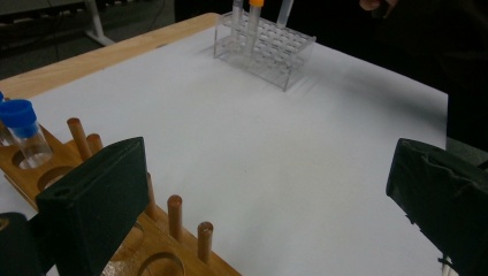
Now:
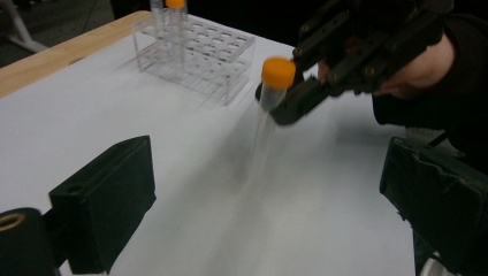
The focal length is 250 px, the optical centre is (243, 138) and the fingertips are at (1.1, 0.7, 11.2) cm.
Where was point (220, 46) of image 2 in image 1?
[286, 41]
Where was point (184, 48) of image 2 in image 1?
[256, 41]
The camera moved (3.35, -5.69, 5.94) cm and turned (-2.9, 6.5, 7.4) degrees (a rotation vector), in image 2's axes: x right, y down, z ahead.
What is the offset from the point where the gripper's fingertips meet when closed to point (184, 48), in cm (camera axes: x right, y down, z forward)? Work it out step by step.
Match in image 1: (256, 41)
Lens distortion: small
Corrected for the turn = (256, 41) rotated by (2.9, -6.5, -7.4) degrees = (214, 27)
Parallax in x = 214 − 184 = 30 px
Pixels from centre = 214 − 243 = -29 px
Depth = (focal length × move right − pixels from centre × move ahead) ÷ parallax = (250 × 3.35 − (-29) × 5.94) ÷ 30 = (837.5 − (-172.26)) ÷ 30 = 1009.76 ÷ 30 = 33.7 cm
Right of the camera = (x − centre x) × depth ÷ focal length = (184 − 243) × 33.7 ÷ 250 = -8.0 cm
Down from the camera = (y − centre y) × depth ÷ focal length = (48 − 138) × 33.7 ÷ 250 = -12.1 cm
Offset = (right, down, depth) − fingertips = (-8.0, -12.1, 33.7) − (1.1, 0.7, 11.2) = (-9.1, -12.8, 22.5) cm
Would closing now pinch that exact spot? no
